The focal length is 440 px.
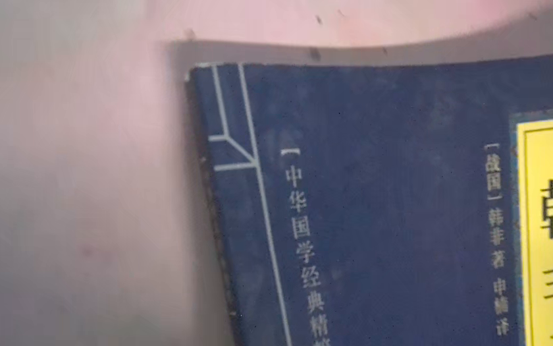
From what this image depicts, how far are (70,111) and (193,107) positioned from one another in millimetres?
23

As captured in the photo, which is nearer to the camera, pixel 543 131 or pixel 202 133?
pixel 202 133

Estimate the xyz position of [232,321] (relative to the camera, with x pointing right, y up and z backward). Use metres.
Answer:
(-0.009, -0.031, -0.096)

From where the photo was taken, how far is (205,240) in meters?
0.10

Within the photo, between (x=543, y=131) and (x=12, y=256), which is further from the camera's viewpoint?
(x=543, y=131)

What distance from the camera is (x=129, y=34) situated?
0.328ft

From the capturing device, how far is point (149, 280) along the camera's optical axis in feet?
0.31

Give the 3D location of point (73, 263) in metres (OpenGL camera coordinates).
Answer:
(-0.039, -0.017, -0.090)

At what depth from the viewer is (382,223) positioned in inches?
4.25

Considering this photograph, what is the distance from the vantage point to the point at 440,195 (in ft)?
0.38

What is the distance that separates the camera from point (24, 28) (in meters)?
0.09

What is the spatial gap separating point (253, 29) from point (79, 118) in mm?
41

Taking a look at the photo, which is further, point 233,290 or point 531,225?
point 531,225

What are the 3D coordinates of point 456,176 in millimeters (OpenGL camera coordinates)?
(50, -1, -117)

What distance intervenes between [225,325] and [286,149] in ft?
0.13

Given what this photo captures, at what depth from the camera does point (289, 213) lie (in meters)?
0.10

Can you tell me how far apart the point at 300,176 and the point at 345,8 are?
0.04 meters

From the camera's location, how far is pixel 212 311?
3.83 inches

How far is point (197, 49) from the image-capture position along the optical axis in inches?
4.08

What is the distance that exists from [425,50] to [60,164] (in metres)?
0.09
